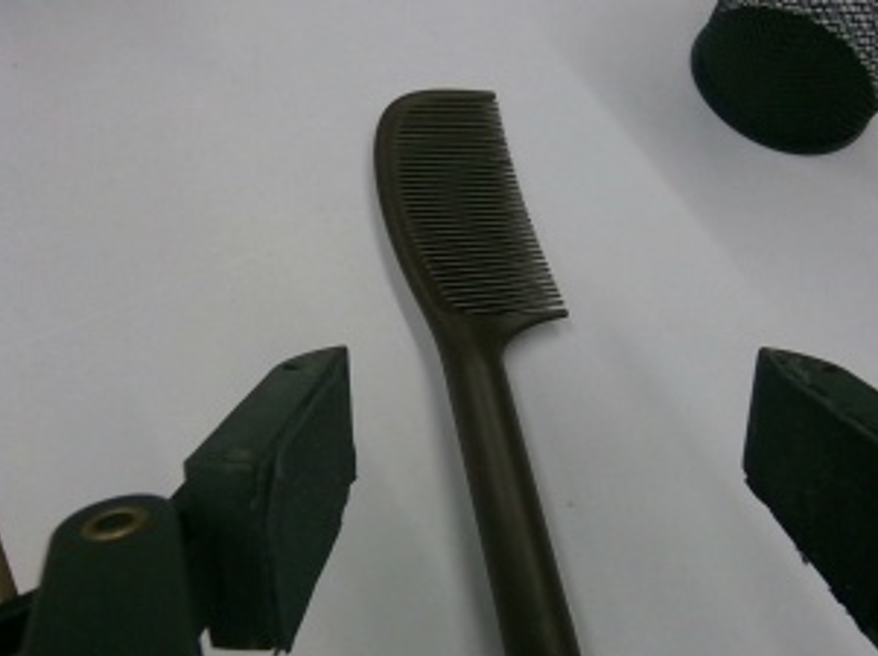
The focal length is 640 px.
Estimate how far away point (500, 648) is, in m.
0.173
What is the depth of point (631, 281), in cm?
22.7
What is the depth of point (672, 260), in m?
0.233
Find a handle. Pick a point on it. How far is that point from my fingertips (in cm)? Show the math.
Where the fingertips would meet: pixel (544, 386), depth ≈ 11.2 cm
Handle: pixel (523, 575), depth ≈ 16.8 cm
Ahead = object depth − fingertip depth = 16.8 − 11.2 = 5.6 cm
Right of the fingertips ≈ -0.1 cm
Down from the fingertips ≈ 5.4 cm
Straight-line distance = √(ahead² + right² + down²) = √(5.6² + (-0.1)² + 5.4²) = 7.8 cm
